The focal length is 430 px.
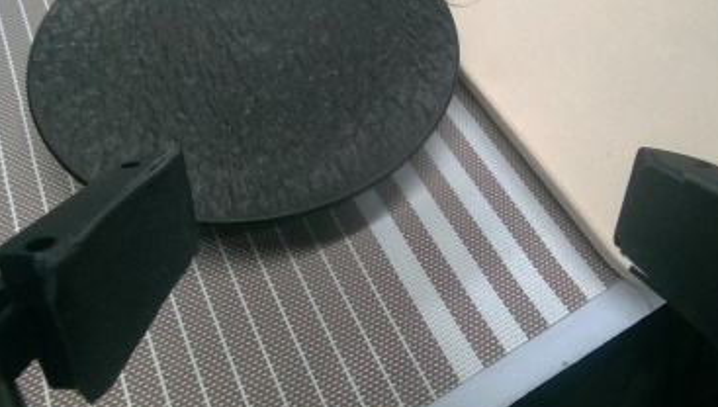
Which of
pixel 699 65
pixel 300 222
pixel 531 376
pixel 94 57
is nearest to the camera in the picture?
pixel 531 376

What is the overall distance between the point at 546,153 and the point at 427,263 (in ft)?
0.284

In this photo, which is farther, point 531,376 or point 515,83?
point 515,83

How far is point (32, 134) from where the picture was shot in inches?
8.36

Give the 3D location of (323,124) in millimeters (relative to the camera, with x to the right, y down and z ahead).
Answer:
(-16, -37, 200)

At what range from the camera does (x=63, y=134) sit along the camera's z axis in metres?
0.189

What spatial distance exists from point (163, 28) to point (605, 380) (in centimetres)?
27.0

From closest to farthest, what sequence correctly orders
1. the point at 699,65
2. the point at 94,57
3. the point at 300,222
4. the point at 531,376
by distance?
the point at 531,376 → the point at 300,222 → the point at 94,57 → the point at 699,65

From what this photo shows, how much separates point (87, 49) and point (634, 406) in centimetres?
29.5

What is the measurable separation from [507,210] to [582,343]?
65 millimetres

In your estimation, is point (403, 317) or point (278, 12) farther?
point (278, 12)

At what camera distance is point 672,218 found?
74 millimetres

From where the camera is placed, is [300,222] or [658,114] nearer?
[300,222]

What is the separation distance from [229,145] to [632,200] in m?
0.161

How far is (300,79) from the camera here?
0.215 meters

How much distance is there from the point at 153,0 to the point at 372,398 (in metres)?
0.232

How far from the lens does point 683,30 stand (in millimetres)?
249

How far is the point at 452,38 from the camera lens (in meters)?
0.216

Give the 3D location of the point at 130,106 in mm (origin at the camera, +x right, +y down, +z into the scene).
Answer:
(-108, -46, 205)

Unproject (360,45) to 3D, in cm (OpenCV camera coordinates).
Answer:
(0.1, -8.3, 22.3)

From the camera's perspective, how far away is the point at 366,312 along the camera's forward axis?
17.6 cm

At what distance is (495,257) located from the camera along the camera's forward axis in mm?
187

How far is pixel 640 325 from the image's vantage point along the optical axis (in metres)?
0.176
